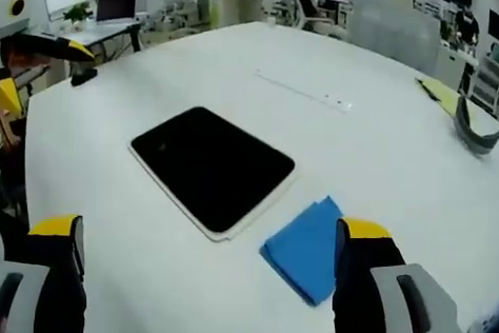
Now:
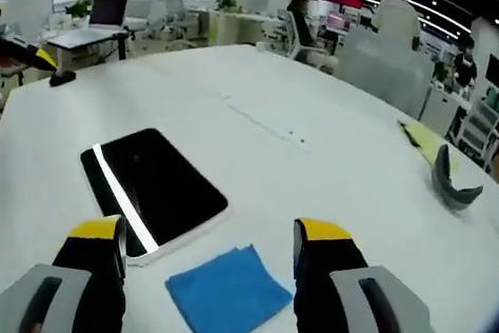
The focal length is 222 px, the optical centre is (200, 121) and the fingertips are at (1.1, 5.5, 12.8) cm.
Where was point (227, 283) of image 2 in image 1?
[316, 236]
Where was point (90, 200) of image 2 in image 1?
[153, 185]
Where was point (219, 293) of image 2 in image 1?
[311, 246]
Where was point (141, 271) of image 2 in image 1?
[230, 244]
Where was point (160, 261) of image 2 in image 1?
[246, 231]
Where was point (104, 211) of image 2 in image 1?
[174, 192]
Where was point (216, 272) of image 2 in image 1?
[302, 227]
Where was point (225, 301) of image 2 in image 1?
[318, 253]
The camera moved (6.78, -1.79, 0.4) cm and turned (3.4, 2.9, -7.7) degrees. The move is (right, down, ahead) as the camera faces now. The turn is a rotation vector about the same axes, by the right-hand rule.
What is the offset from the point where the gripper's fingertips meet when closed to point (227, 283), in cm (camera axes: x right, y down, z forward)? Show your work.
Same point in image 1: (316, 236)
Lens distortion: too large to triangulate
Depth ≈ 18.5 cm
Right of the camera ≈ 2.8 cm
Down from the camera ≈ 16.9 cm
From the fingertips = (right, down, depth) - fingertips = (2.8, 16.9, 18.5) - (1.1, 5.5, 12.8) = (1.7, 11.4, 5.7) cm
Between the fingers? no
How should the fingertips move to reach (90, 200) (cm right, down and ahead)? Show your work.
Same point in image 1: (153, 185)
Lens distortion: too large to triangulate
Depth ≈ 27.6 cm
Right of the camera ≈ -15.8 cm
Down from the camera ≈ 11.4 cm
From the fingertips = (right, down, depth) - fingertips = (-15.8, 11.4, 27.6) - (1.1, 5.5, 12.8) = (-16.9, 5.9, 14.8) cm
Between the fingers? no
